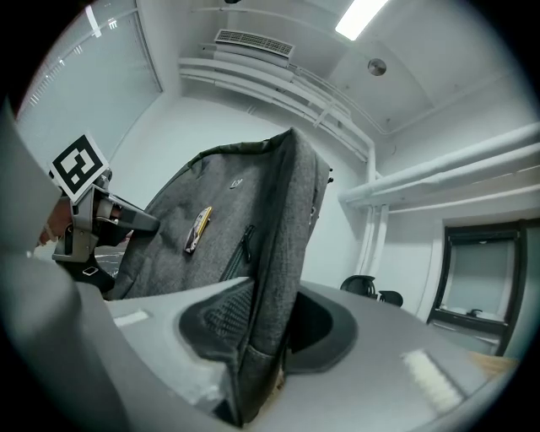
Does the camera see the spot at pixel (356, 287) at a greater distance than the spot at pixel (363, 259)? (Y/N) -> N
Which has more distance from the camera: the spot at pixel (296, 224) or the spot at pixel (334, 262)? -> the spot at pixel (334, 262)
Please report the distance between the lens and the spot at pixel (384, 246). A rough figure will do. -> 116 cm
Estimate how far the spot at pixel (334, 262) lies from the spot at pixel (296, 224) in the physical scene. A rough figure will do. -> 178 cm
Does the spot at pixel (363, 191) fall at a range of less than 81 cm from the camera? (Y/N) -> N
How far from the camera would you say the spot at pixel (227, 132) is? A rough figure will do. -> 134 cm
